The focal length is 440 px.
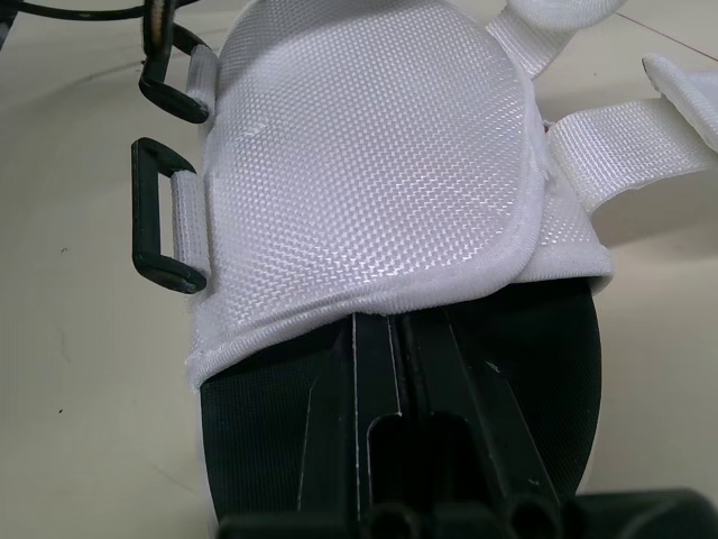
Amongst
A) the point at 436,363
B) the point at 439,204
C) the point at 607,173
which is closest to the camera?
the point at 436,363

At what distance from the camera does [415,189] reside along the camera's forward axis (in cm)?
9.4

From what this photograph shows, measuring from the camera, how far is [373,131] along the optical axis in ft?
0.34

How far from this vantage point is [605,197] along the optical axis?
12.7 cm

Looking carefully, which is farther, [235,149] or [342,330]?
[235,149]

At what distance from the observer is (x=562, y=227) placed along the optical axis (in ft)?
0.32

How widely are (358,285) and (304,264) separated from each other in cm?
1.4

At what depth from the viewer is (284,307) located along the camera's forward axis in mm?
90

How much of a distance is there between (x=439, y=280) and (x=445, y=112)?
49 millimetres

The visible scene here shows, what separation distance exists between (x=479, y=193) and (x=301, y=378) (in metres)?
0.06

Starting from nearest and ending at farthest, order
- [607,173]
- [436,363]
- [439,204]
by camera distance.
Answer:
1. [436,363]
2. [439,204]
3. [607,173]

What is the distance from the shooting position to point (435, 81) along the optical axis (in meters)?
0.11

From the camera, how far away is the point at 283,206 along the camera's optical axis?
0.10 metres

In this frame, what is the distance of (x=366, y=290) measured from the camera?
0.08 meters

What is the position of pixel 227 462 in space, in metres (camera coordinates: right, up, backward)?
(-0.029, -0.041, -0.094)

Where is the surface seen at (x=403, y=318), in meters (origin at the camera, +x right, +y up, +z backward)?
(0.008, -0.009, -0.081)

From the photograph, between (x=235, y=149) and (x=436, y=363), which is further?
(x=235, y=149)

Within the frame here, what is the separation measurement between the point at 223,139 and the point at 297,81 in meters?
0.03

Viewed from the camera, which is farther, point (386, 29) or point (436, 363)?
point (386, 29)

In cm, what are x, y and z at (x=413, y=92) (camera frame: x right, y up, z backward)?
(1.3, 4.5, -11.1)

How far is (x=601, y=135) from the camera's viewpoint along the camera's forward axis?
13.1cm

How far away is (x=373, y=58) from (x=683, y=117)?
0.09m

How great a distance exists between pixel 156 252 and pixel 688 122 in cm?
14.9
